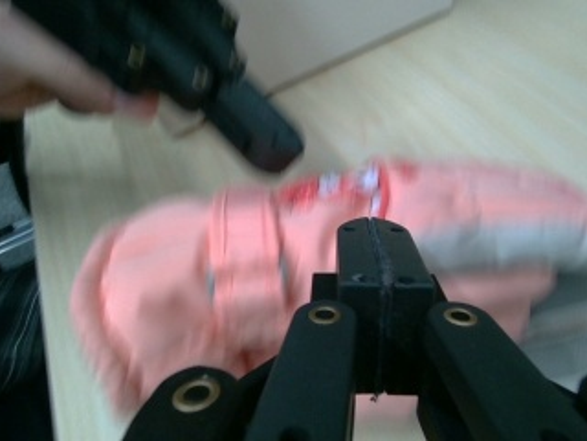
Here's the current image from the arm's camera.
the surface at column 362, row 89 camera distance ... 31.7 centimetres
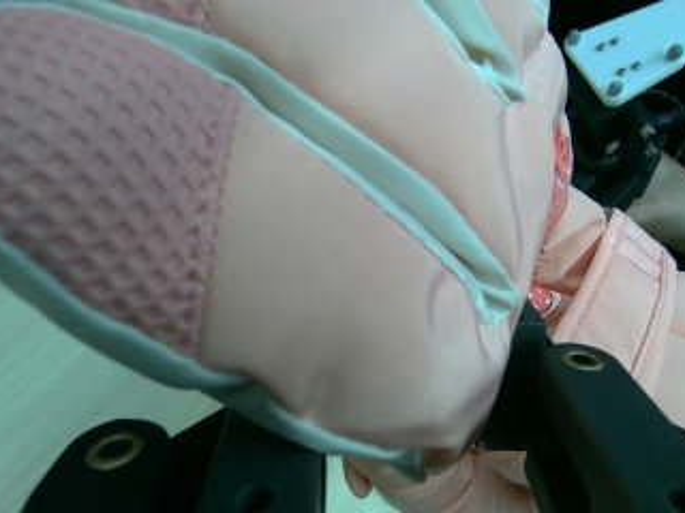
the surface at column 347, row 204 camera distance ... 5.8 centimetres
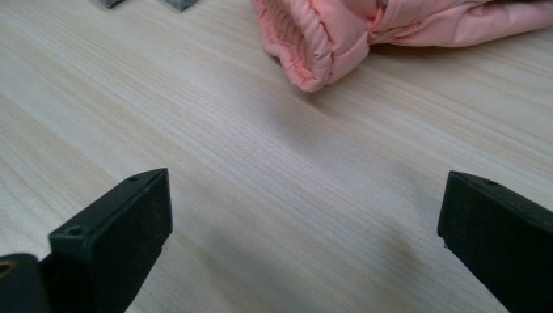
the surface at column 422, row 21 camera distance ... 12.2 centimetres
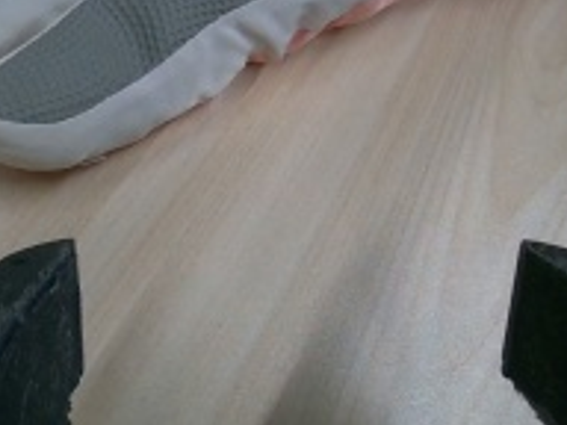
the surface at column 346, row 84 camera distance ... 16.4 centimetres
